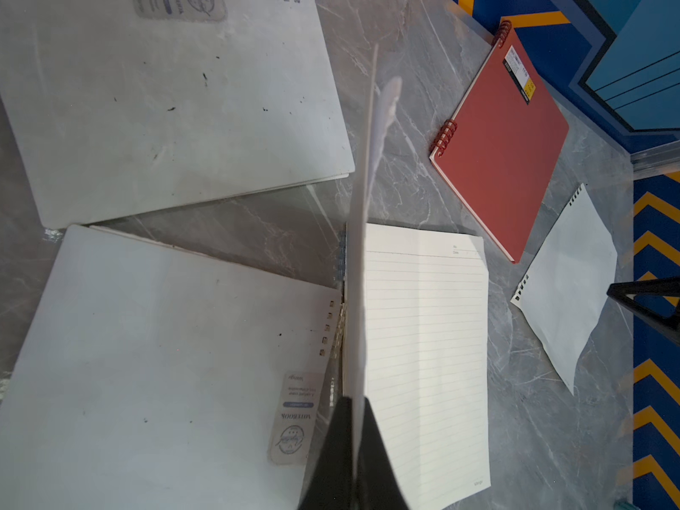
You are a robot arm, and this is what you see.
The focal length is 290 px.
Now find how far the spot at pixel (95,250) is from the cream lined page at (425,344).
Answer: 279 mm
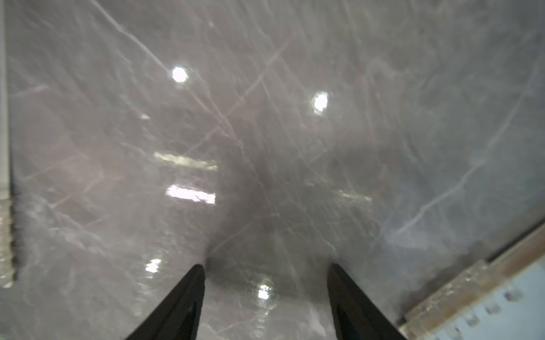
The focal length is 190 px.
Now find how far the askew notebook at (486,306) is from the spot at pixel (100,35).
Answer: 203 mm
